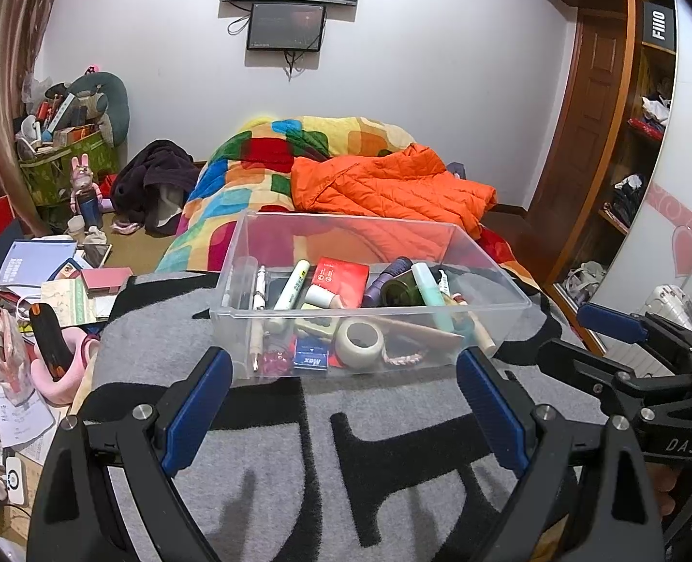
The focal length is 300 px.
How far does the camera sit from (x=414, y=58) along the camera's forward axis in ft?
4.56

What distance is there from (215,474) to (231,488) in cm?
1.4

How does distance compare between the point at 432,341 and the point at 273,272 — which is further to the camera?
the point at 273,272

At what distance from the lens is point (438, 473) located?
16.9 cm

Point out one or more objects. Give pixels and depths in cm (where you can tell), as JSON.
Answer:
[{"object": "pen", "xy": [258, 294], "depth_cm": 28.7}, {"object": "orange puffer jacket", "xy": [393, 188], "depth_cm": 64.0}, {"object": "dark green jar", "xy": [401, 289], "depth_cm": 28.0}, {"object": "red packet", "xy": [342, 277], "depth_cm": 30.6}, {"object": "white marker", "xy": [292, 289], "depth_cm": 29.3}, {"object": "clear plastic bin", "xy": [247, 265]}]

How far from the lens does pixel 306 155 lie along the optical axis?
2.740 ft

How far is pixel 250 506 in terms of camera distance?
0.449 ft

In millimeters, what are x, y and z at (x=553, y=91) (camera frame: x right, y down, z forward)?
(1679, -1496, 1570)

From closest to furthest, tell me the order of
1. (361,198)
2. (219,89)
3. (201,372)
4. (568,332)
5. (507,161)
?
(201,372)
(568,332)
(361,198)
(219,89)
(507,161)

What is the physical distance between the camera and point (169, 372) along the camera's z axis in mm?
203

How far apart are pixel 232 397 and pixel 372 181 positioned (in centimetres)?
56.1

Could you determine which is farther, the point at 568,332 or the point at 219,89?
the point at 219,89

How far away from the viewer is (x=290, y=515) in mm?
137

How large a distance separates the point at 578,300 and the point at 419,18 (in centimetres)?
185.9

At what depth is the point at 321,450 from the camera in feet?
0.59

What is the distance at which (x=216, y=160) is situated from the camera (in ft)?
2.50

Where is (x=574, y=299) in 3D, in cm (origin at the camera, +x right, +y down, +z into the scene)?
(124.2, 11.4, 126.3)

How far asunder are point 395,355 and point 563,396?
0.20 meters
